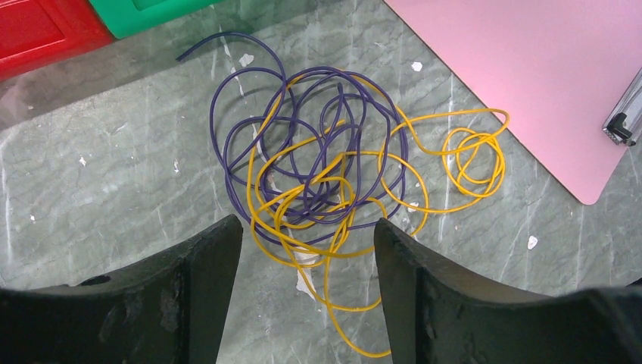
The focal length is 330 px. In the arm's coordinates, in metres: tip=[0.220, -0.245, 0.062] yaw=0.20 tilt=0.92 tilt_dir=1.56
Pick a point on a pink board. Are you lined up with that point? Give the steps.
Pink board: pixel (544, 56)
Going straight down, the gripper lands at: (292, 215)
Gap right in the image ≈ 0.193 m
Gap up in the image ≈ 0.116 m
Image right, in the arm's axes = (cos(yaw), sin(yaw)) = (cos(0.20), sin(0.20)) = (0.980, 0.199)
Image up, in the arm's axes = (-sin(yaw), cos(yaw)) = (-0.199, 0.980)
Move = gap right · image right + gap up · image up = 0.193 · (0.980, 0.199) + 0.116 · (-0.199, 0.980) = (0.166, 0.152) m
Goal = tip + move = (0.220, -0.245) + (0.166, 0.152) = (0.386, -0.093) m
Length of the move = √(0.166² + 0.152²) = 0.225 m
Lined up (within 0.02 m)? 0.225 ≥ 0.02, so no
